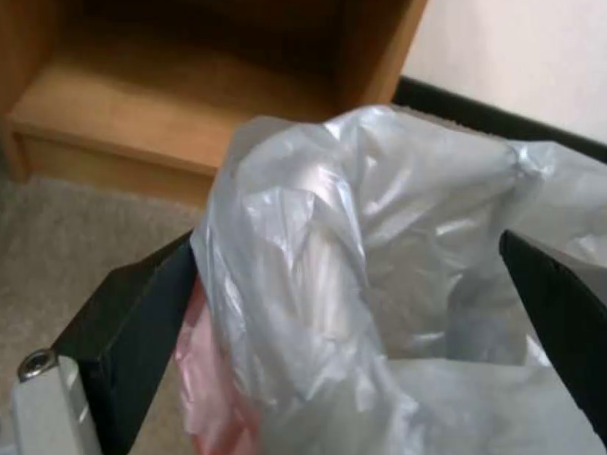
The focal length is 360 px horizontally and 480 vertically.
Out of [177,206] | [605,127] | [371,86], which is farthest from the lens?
[605,127]

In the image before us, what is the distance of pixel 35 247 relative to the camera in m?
0.396

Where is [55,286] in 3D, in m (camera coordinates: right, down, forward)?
(-0.259, 0.046, 0.382)

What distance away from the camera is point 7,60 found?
0.375 m

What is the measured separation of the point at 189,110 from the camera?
18.12 inches

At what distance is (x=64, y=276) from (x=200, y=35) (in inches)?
12.46

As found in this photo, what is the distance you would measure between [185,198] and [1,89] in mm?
197

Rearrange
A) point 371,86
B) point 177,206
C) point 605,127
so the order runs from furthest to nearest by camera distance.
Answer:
point 605,127 → point 177,206 → point 371,86

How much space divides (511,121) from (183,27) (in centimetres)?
68.2

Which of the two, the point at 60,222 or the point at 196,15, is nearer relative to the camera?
the point at 60,222

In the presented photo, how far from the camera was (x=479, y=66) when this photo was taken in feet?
2.304

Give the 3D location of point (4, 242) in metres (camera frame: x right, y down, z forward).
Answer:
(-0.317, 0.012, 0.389)

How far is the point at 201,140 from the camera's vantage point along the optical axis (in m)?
0.440

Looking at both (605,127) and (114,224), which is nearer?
(114,224)

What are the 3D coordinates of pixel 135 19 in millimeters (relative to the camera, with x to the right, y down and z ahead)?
(-240, -224, 522)

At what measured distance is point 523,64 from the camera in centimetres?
70.0

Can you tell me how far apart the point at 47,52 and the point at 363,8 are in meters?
0.386

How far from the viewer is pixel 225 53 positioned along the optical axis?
0.541 m

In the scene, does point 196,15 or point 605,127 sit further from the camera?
point 605,127

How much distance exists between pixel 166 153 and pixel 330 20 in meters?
0.335

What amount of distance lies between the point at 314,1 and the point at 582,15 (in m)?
0.511

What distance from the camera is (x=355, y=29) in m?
0.484

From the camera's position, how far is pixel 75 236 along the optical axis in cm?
41.3
